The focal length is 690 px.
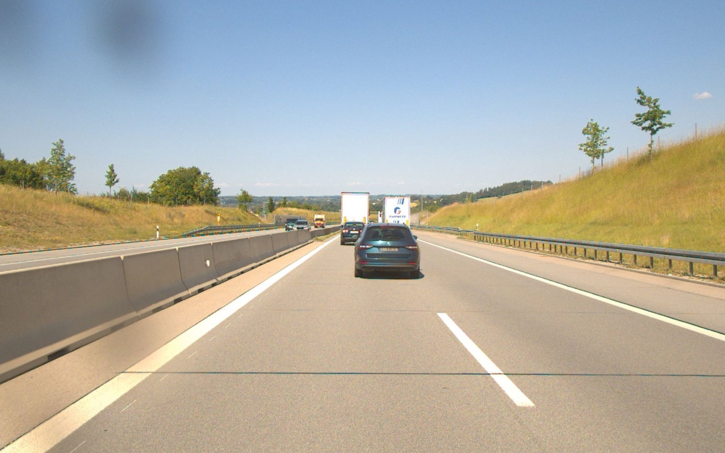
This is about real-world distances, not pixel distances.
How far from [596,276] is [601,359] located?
12798mm

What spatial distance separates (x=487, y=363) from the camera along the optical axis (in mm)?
7608

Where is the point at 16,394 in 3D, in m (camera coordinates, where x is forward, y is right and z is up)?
(6.40, -3.15, -1.45)

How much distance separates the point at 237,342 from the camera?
8814mm

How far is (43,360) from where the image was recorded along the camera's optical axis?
767 cm

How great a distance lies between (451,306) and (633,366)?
5.27 meters

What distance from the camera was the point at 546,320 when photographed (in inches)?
429

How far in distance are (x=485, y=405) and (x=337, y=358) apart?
2431mm

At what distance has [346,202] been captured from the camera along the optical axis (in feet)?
207

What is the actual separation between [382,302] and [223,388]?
277 inches

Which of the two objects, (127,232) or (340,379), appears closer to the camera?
(340,379)

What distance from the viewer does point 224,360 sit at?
25.5ft

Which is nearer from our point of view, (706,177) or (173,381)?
(173,381)

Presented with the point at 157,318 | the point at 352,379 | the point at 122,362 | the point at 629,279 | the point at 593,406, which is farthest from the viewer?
the point at 629,279

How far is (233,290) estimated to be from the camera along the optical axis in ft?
51.0

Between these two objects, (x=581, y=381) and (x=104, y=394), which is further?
(x=581, y=381)

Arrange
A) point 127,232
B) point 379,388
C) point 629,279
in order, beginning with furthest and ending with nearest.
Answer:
point 127,232 → point 629,279 → point 379,388

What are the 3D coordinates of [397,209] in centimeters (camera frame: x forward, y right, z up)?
(6913, 352, 167)

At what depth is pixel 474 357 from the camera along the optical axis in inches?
311

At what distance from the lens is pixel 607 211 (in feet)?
121

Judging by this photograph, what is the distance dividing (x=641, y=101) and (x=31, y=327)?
4395 centimetres

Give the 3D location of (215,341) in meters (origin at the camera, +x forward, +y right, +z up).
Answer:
(8.98, -1.90, -1.41)

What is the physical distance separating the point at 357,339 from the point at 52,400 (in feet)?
13.3
